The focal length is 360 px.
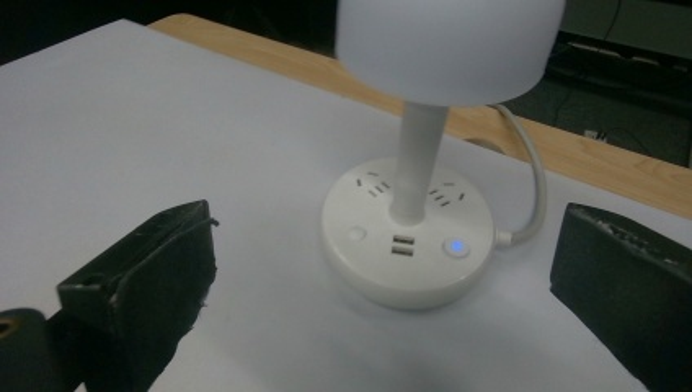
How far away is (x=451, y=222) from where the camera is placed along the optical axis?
0.234 metres

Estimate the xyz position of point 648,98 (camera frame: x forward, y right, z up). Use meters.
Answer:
(1.546, 1.332, 0.425)

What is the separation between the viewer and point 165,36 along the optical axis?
48.5 cm

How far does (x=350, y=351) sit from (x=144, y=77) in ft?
1.282

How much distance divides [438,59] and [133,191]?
0.272 metres

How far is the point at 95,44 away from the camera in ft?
1.545

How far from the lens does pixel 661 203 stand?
1.024 ft

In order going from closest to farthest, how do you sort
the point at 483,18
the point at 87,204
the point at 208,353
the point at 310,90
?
the point at 483,18, the point at 208,353, the point at 87,204, the point at 310,90

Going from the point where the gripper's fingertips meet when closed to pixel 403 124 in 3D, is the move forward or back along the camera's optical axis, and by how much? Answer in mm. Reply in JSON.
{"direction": "forward", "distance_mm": 72}

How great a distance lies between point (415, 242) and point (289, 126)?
188mm

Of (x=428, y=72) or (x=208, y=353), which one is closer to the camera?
(x=428, y=72)

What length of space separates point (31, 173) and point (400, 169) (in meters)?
0.323

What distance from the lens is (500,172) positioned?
30.8cm

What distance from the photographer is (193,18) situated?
1.857 ft

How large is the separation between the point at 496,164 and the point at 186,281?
0.978 ft

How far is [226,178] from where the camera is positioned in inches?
11.95

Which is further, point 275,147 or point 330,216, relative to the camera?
point 275,147

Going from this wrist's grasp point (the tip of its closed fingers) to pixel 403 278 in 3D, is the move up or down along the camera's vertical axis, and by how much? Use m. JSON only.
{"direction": "down", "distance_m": 0.042}

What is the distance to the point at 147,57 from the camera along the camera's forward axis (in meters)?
0.446

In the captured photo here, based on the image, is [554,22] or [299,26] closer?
[554,22]

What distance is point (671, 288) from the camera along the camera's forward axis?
0.064m

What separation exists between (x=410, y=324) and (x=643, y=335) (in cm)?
16.0

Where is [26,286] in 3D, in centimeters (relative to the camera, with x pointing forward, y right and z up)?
(23.7, -21.4, -6.1)

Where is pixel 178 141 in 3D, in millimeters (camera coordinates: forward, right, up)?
(337, -159, 52)

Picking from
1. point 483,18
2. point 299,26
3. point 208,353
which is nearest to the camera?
point 483,18

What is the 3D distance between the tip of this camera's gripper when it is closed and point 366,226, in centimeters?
12.2

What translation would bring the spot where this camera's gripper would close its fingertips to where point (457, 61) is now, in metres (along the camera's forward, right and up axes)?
(0.013, 0.031, 0.054)
